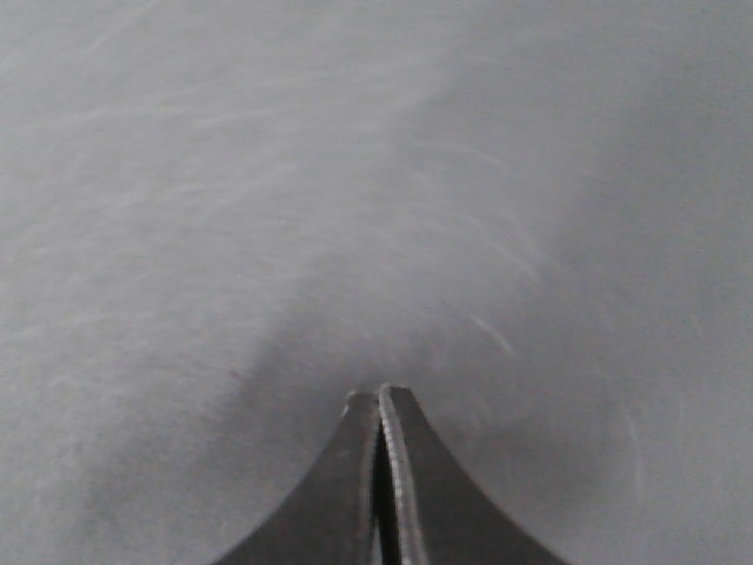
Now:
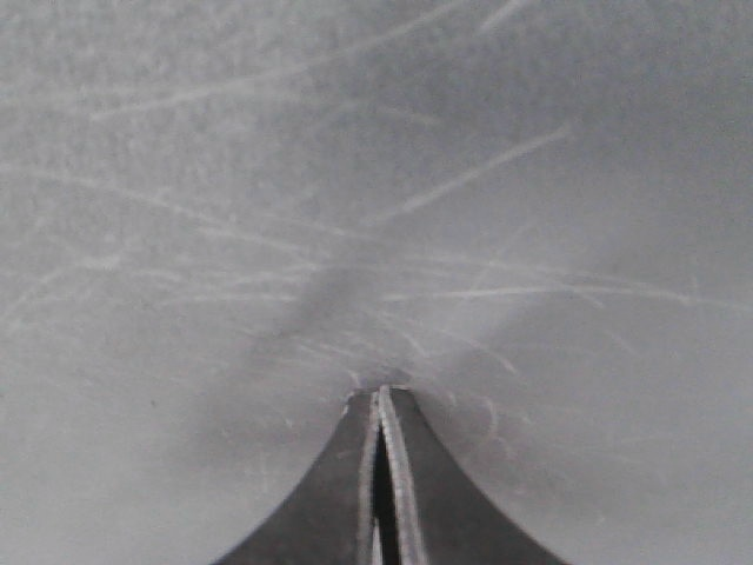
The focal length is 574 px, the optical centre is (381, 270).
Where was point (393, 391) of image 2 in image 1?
moved
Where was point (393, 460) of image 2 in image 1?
moved
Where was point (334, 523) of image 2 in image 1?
on the gripper
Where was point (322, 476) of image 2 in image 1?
on the gripper
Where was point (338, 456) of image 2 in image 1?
on the gripper
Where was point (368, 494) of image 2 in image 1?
on the gripper
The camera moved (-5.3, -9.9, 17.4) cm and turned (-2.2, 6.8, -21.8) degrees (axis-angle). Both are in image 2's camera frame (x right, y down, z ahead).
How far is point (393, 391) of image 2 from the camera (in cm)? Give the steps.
In image 1: it moved, so can't triangulate
Depth ≈ 11.1 cm
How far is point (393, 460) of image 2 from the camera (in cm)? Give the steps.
In image 1: it moved, so can't triangulate
Depth ≈ 8.7 cm
